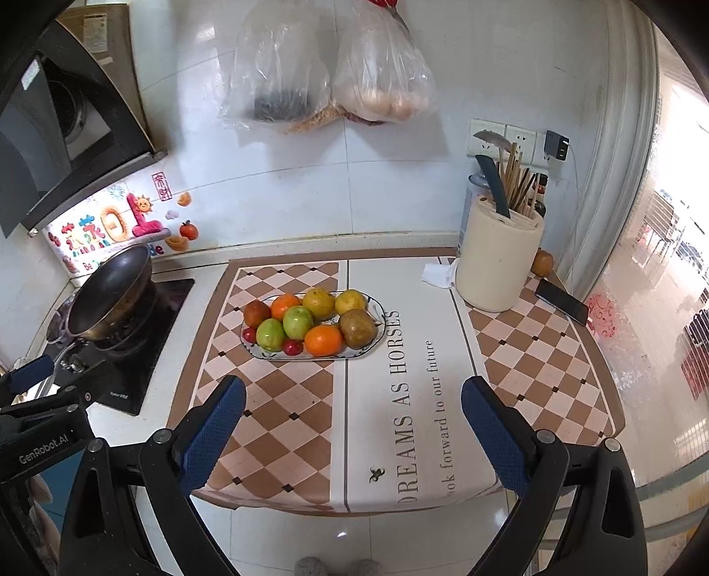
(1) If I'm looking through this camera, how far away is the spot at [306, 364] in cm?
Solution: 47.3
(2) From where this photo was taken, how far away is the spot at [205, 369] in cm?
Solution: 46.9
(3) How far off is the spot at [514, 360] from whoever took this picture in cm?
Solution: 43.9
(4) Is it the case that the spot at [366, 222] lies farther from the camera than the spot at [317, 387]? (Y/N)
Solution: Y.
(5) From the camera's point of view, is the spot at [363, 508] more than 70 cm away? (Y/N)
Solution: N.
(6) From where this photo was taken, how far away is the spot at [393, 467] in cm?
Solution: 33.8
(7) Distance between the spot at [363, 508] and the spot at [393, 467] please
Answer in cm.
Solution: 8.0
